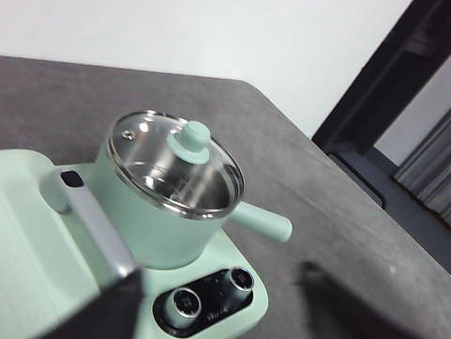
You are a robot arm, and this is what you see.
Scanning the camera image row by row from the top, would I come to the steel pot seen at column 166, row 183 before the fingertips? yes
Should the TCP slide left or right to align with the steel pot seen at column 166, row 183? left
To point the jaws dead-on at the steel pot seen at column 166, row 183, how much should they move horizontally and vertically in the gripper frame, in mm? left 58, down 84
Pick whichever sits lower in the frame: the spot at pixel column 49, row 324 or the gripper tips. the spot at pixel column 49, row 324
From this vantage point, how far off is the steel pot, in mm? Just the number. 416
